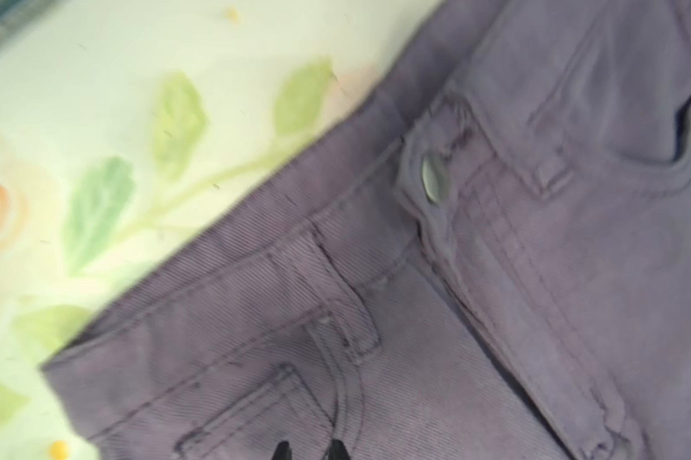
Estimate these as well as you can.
As viewed from the wrist camera, by how much is the metal button at (434, 177) above or below the gripper's line? Measure in inches. up 2.7 inches
does the gripper need to shift left to line up with the metal button at (434, 177)
Return a boolean. false
How much approach distance remains between the fingertips and the metal button at (434, 177)? Measure in inches. 1.9 inches
